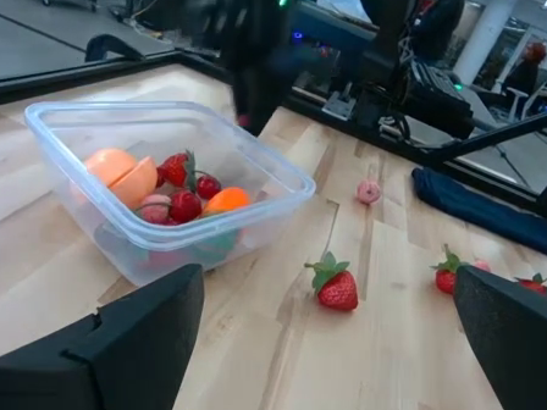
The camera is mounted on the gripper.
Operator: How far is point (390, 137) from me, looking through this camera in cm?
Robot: 68.8 cm
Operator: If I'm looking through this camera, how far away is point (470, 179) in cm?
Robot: 66.8 cm
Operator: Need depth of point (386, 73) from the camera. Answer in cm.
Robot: 62.6 cm
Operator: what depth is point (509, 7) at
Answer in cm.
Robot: 298.4 cm
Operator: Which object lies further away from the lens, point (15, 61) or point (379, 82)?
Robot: point (15, 61)
